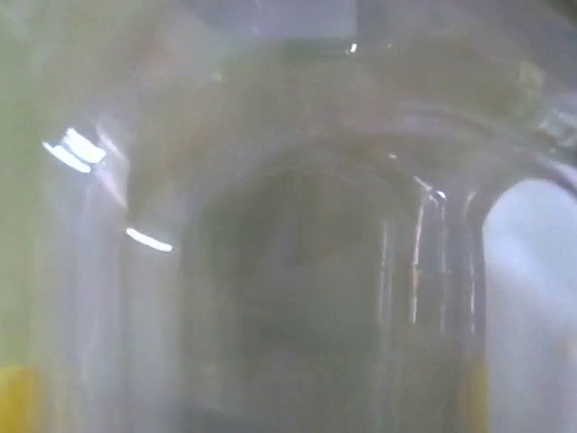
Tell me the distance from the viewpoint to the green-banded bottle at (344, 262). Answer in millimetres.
~97 mm

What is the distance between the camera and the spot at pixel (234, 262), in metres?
~0.095 m

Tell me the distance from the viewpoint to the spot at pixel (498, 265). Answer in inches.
~3.9 in

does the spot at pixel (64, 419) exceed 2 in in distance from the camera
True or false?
true

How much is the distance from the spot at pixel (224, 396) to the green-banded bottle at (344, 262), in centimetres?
~3.3 cm

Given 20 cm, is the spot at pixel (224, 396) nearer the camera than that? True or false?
true

